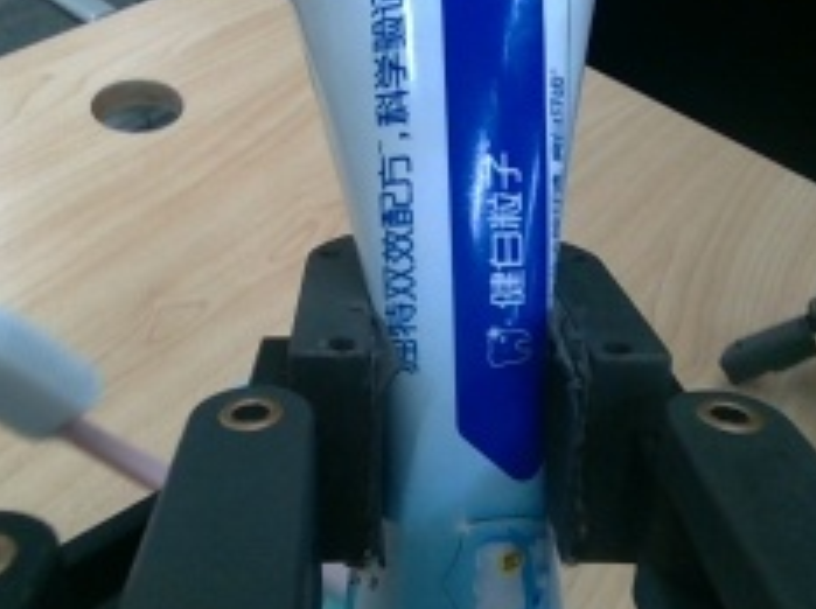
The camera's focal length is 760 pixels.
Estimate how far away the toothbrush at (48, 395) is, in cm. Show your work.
Real span ≈ 1.6 cm
Opposite edges: (24, 436), (73, 355)
Apparent span = √((73 − 24)² + (436 − 355)²) = 95 px
Distance from the camera = focal length × real span ÷ apparent span = 760 × 1.6 ÷ 95 = 12.8 cm
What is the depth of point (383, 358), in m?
0.089
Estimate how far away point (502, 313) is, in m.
0.088
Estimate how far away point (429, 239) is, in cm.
8.5
